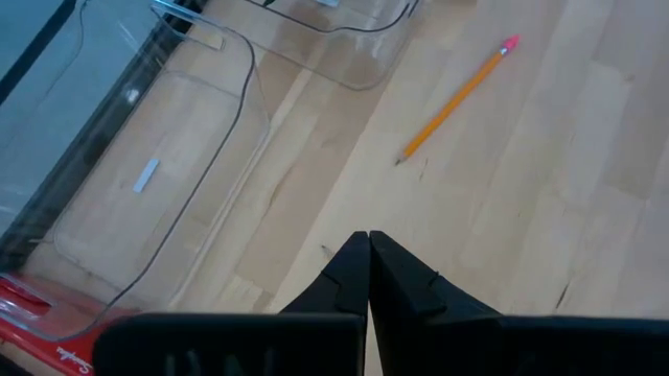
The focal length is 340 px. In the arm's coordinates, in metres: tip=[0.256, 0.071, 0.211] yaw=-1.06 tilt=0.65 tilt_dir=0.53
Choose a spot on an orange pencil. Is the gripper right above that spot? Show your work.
Orange pencil: pixel (509, 45)
Going straight down, the gripper lands at: (352, 280)
Gap right in the image: about 0.178 m
Gap up in the image: about 0.254 m
Image right, in the arm's axes = (cos(yaw), sin(yaw)) = (cos(-1.06), sin(-1.06)) = (0.489, -0.872)
Image up, in the arm's axes = (-sin(yaw), cos(yaw)) = (0.872, 0.489)
Move = gap right * image right + gap up * image up = 0.178 * (0.489, -0.872) + 0.254 * (0.872, 0.489) = (0.309, -0.031) m
Target = tip + move = (0.256, 0.071) + (0.309, -0.031) = (0.565, 0.040) m
Length of the move = sqrt(0.309^2 + (-0.031)^2) = 0.311 m
Lined up (within 0.02 m)? 0.311 >= 0.02, so no
